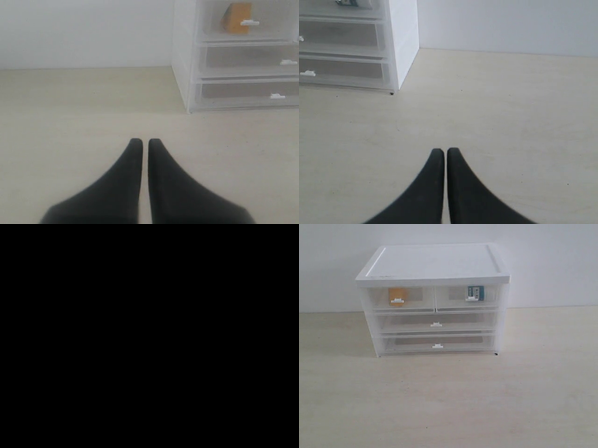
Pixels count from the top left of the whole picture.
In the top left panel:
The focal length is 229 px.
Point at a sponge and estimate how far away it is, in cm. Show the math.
Location: (237, 18)
Edges: (222, 18), (250, 18)
Size in the image = 250 - 222 = 28 px
True size ≈ 4.9 cm
Distance from the camera = focal length · true size / size in the image = 229 · 4.9 / 28 = 40.1 cm
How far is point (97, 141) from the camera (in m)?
0.413
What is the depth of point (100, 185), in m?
0.072
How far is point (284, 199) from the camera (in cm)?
31.0
